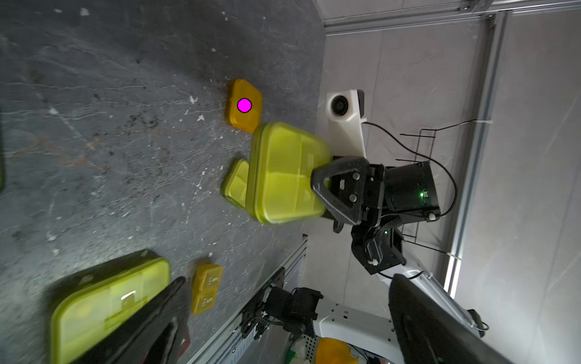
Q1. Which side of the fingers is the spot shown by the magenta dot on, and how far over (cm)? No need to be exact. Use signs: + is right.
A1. -7

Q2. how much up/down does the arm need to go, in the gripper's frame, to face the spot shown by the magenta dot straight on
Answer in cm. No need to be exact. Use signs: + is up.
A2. +3

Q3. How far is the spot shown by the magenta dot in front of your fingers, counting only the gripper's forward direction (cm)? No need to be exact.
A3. 28

